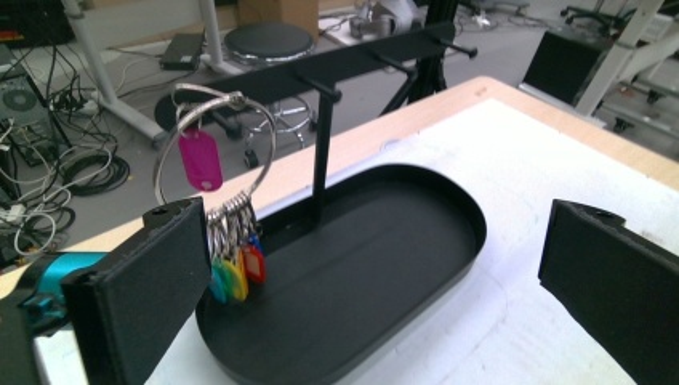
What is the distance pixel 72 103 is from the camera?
157.7 cm

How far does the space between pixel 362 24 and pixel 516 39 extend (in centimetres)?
128.5

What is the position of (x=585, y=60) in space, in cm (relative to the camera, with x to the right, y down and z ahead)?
(124.0, -66.8, 174.0)

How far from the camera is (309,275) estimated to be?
1.076ft

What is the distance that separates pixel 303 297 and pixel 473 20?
10.651ft

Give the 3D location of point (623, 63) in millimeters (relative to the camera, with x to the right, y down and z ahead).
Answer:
(1324, -602, 1608)

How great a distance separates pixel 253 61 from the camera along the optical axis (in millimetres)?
1147

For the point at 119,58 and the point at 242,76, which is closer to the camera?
the point at 242,76

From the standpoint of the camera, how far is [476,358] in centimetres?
28.5

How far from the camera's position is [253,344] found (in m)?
0.28

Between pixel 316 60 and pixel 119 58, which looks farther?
pixel 119 58

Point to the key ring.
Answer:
[215, 153]

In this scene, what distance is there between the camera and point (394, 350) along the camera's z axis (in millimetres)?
285

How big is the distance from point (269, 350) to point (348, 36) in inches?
96.94

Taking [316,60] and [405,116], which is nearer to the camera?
[316,60]

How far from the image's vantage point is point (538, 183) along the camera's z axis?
452 millimetres

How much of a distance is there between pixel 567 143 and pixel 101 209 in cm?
137.2

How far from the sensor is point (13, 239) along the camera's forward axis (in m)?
1.06
